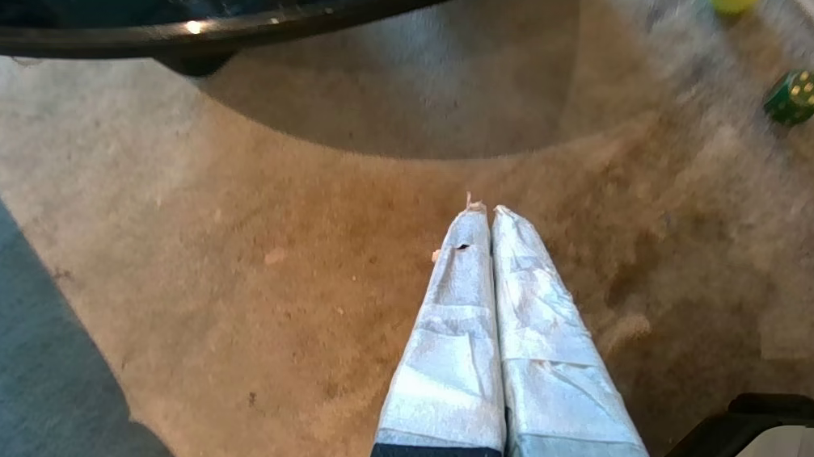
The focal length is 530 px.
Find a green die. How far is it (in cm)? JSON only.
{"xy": [799, 92], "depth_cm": 63.3}
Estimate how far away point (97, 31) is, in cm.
22.5
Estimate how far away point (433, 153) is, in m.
0.684
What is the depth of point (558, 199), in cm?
66.9
